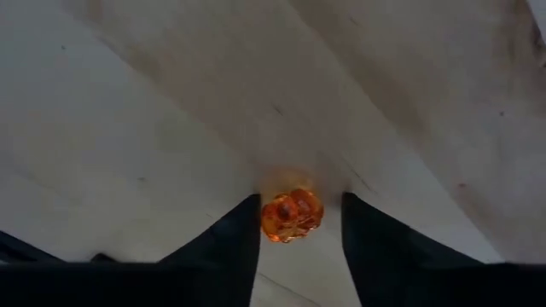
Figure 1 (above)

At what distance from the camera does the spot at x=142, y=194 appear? Approx. 0.104 meters
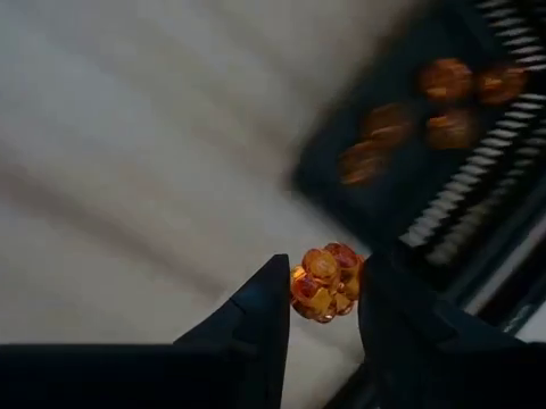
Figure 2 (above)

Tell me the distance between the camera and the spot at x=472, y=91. Approx. 0.222 meters
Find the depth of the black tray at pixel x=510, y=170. Approx. 0.214 meters
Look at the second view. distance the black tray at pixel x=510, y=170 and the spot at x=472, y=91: Approx. 0.053 meters
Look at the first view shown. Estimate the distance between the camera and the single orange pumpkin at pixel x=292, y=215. Approx. 0.097 meters
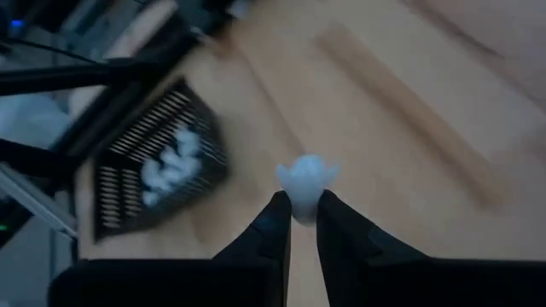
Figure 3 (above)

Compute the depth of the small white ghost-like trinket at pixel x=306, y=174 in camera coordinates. Approx. 0.107 meters
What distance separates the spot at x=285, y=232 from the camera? Approx. 0.076 meters
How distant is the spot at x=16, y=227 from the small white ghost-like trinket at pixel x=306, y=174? Approx. 0.600 meters
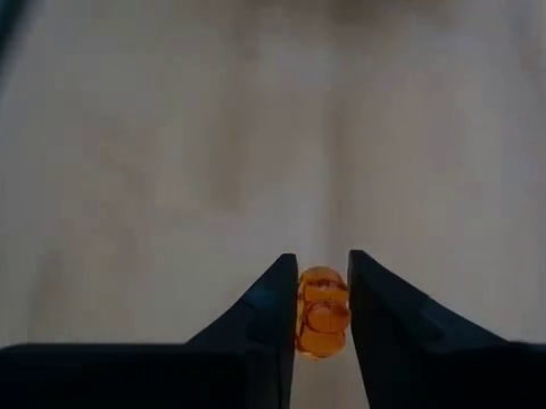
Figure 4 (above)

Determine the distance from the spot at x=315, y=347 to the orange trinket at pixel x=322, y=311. Approx. 0.009 meters
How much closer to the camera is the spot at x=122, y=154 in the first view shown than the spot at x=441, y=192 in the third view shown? 0.086 meters
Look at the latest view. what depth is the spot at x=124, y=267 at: Approx. 0.176 meters
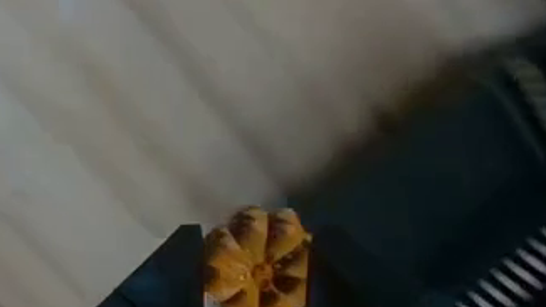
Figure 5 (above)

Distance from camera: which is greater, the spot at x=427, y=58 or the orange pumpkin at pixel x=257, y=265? The spot at x=427, y=58
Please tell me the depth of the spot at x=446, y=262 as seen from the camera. Approx. 0.251 meters
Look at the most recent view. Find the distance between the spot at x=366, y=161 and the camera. Approx. 0.234 meters
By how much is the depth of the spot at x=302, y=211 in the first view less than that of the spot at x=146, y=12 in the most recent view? 0.101 meters
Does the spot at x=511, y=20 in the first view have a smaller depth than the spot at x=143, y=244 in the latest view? Yes
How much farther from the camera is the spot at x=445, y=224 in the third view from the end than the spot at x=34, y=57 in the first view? 0.096 meters
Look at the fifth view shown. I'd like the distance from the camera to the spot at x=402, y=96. Approx. 0.234 meters
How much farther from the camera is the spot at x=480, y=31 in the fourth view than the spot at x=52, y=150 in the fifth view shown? 0.039 meters
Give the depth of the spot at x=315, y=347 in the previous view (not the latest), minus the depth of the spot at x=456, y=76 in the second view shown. -0.121 meters
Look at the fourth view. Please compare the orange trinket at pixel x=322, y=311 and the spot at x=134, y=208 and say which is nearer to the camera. The orange trinket at pixel x=322, y=311
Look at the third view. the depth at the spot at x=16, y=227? Approx. 0.476 meters
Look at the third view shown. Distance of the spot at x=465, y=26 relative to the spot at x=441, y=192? Approx. 0.125 meters
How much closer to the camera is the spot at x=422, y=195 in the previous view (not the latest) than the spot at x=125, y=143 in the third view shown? 0.133 meters
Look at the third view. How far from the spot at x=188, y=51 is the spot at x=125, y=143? Approx. 0.146 meters
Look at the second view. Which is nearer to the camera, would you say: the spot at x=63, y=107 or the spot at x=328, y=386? The spot at x=63, y=107
